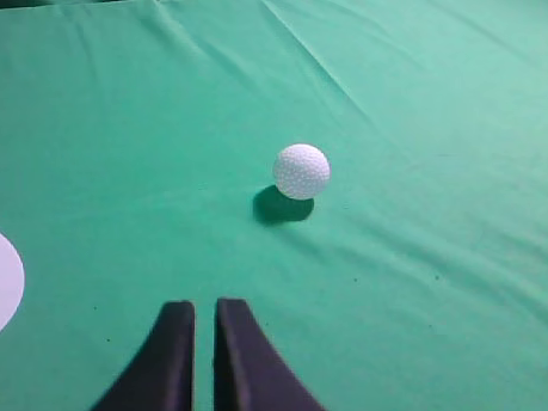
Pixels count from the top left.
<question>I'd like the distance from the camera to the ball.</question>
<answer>The estimated depth of the ball from the camera is 15.6 inches.</answer>
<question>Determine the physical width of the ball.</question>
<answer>The width across the ball works out to 1.5 inches.</answer>
